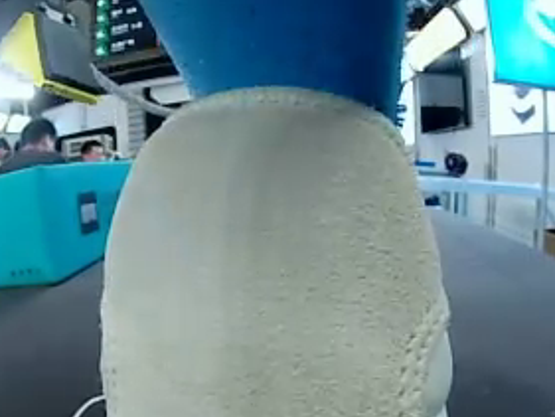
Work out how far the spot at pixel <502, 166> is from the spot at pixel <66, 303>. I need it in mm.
Approx. 4824 mm
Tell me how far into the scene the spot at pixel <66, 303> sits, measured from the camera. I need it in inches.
Approx. 14.4 in
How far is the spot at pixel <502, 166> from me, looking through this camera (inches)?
Approx. 168.6 in
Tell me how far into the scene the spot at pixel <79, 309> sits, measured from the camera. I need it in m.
Approx. 0.345 m
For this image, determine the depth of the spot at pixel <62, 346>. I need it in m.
Approx. 0.263 m
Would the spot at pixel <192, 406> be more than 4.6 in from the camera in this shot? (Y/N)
N
